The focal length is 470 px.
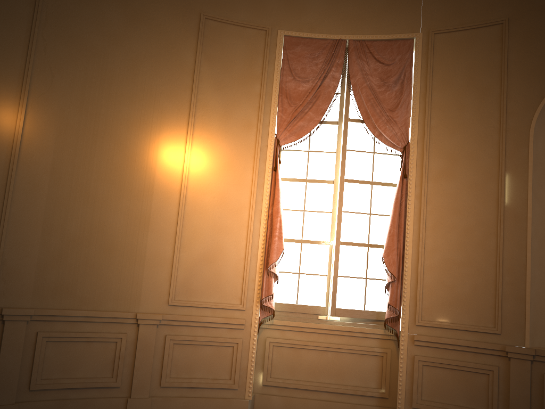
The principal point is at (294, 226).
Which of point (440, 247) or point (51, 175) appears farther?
point (440, 247)

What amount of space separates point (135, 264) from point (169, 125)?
131 cm

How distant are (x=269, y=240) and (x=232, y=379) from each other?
1.31 meters

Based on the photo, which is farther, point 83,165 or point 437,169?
point 437,169

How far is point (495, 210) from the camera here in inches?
161

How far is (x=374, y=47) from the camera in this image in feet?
15.5

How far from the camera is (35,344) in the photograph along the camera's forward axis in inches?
147

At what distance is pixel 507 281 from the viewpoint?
13.0 feet

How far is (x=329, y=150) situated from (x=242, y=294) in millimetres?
1695

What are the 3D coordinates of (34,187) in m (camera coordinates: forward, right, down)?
(3.78, -2.08, -0.31)

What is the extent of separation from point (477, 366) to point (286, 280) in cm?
189

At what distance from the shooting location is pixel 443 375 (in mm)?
4084

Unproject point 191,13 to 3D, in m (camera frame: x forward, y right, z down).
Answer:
(4.56, -1.00, -2.06)

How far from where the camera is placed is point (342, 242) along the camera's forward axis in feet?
15.0

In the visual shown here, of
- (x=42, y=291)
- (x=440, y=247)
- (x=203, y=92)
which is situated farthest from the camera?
(x=203, y=92)

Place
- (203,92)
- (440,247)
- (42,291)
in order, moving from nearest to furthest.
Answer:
(42,291)
(440,247)
(203,92)

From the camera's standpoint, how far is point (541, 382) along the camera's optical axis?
12.2 feet

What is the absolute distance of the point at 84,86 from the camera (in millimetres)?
4061

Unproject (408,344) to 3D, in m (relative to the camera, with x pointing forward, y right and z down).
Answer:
(4.23, 1.02, 1.06)

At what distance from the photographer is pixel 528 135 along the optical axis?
4.04 m

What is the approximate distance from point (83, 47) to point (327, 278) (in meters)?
3.02

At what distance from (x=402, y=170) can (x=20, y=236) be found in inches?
130

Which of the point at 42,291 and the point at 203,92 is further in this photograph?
the point at 203,92
